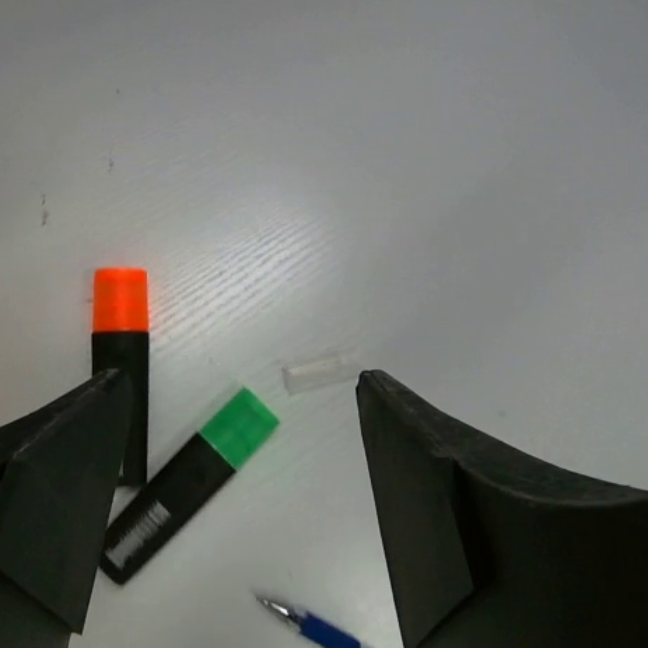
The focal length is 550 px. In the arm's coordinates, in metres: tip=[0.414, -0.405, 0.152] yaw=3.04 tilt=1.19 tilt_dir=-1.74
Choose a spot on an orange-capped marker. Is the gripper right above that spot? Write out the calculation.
Orange-capped marker: pixel (121, 326)
Where the gripper would land: (212, 424)
Error right in the image: about -0.045 m
Error up in the image: about 0.045 m
Image right, in the arm's axes = (cos(yaw), sin(yaw)) = (cos(3.04), sin(3.04)) = (-0.995, 0.101)
Image up, in the arm's axes = (-sin(yaw), cos(yaw)) = (-0.101, -0.995)
Move = error right * image right + error up * image up = -0.045 * (-0.995, 0.101) + 0.045 * (-0.101, -0.995) = (0.040, -0.049) m
Target = tip + move = (0.414, -0.405) + (0.040, -0.049) = (0.454, -0.454) m
Length of the move = sqrt(0.040^2 + (-0.049)^2) = 0.063 m
Lined up (within 0.02 m)? 0.063 >= 0.02, so no
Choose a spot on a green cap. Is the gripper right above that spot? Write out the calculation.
Green cap: pixel (238, 430)
Where the gripper would land: (212, 424)
Error right in the image: about 0.012 m
Error up in the image: about -0.003 m
Image right, in the arm's axes = (cos(yaw), sin(yaw)) = (cos(3.04), sin(3.04)) = (-0.995, 0.101)
Image up, in the arm's axes = (-sin(yaw), cos(yaw)) = (-0.101, -0.995)
Move = error right * image right + error up * image up = 0.012 * (-0.995, 0.101) + (-0.003) * (-0.101, -0.995) = (-0.012, 0.004) m
Target = tip + move = (0.414, -0.405) + (-0.012, 0.004) = (0.402, -0.401) m
Length of the move = sqrt((-0.012)^2 + 0.004^2) = 0.013 m
Lined up (within 0.02 m)? 0.013 < 0.02, so yes
